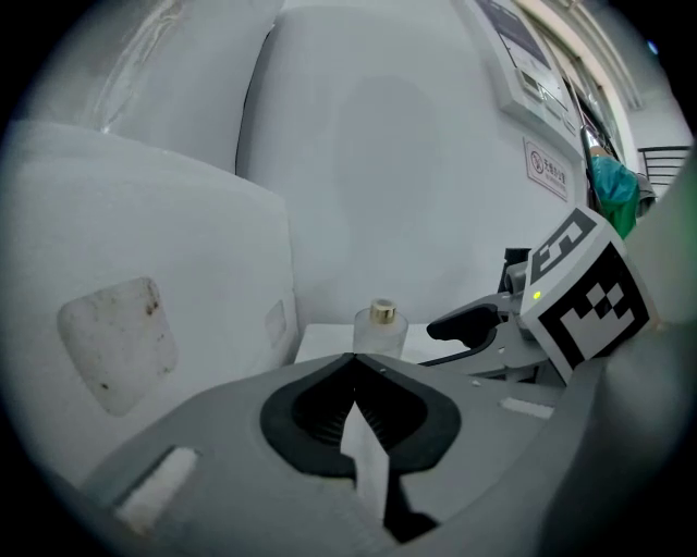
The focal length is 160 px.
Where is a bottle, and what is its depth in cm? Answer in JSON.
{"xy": [380, 330], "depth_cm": 18.1}
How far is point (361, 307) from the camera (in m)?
0.304
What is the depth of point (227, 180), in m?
0.110
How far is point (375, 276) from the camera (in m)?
0.290
